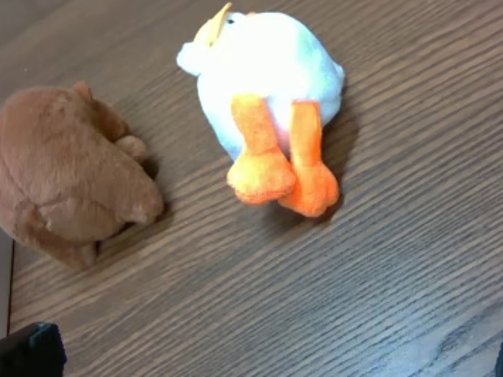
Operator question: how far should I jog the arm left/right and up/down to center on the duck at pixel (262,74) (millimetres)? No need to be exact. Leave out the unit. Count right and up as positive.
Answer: (-6, 25)
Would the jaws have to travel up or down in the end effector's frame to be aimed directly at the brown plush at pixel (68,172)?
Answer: down
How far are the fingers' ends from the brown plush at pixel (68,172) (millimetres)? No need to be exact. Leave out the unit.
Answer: 188
